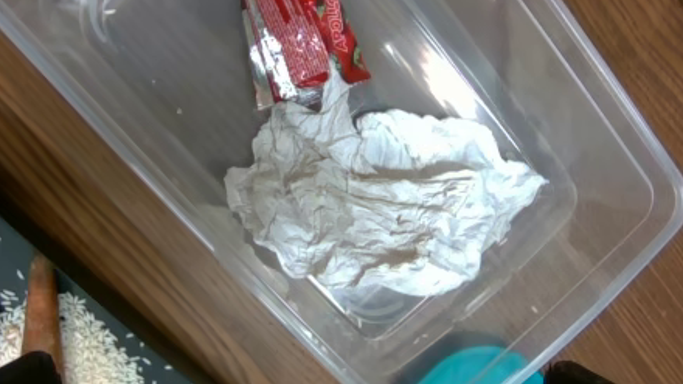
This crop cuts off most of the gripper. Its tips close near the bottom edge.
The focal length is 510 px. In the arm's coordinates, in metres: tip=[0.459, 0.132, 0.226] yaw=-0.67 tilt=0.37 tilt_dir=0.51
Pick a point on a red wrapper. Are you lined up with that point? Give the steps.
Red wrapper: pixel (298, 31)
Where the gripper would land: (252, 224)
Offset right in the image ≈ 0.025 m
Offset up in the image ≈ 0.105 m
Image right, in the arm's axes = (cos(yaw), sin(yaw)) = (cos(-0.67), sin(-0.67)) = (0.784, -0.621)
Image up, in the arm's axes = (-sin(yaw), cos(yaw)) = (0.621, 0.784)
Move = offset right × image right + offset up × image up = 0.025 × (0.784, -0.621) + 0.105 × (0.621, 0.784) = (0.085, 0.067) m
Goal = tip + move = (0.459, 0.132) + (0.085, 0.067) = (0.544, 0.199) m
Distance to move = √(0.085² + 0.067²) = 0.108 m
Lined up (within 0.02 m)? 0.108 ≥ 0.02, so no
